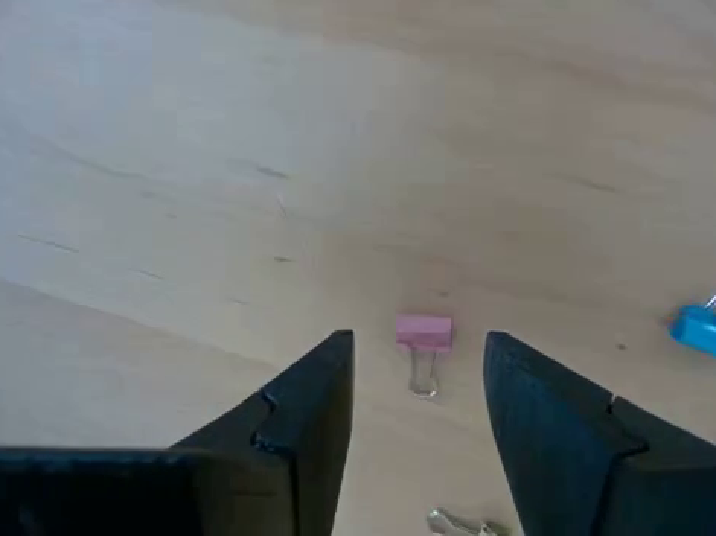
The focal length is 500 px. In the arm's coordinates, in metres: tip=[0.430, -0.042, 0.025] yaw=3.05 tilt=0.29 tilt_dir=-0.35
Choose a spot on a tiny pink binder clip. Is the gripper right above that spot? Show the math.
Tiny pink binder clip: at (424, 331)
Spot straight below the gripper: (442, 306)
Error right in the image ≈ -0.005 m
Error up in the image ≈ -0.008 m
Image right, in the arm's axes = (cos(yaw), sin(yaw)) = (cos(3.05), sin(3.05)) = (-0.996, 0.091)
Image up, in the arm's axes = (-sin(yaw), cos(yaw)) = (-0.091, -0.996)
Move = error right * image right + error up * image up = -0.005 * (-0.996, 0.091) + (-0.008) * (-0.091, -0.996) = (0.006, 0.008) m
Goal = tip + move = (0.430, -0.042) + (0.006, 0.008) = (0.436, -0.034) m
Distance to move = sqrt(0.006^2 + 0.008^2) = 0.010 m
Lined up (within 0.02 m)? 0.010 < 0.02, so yes
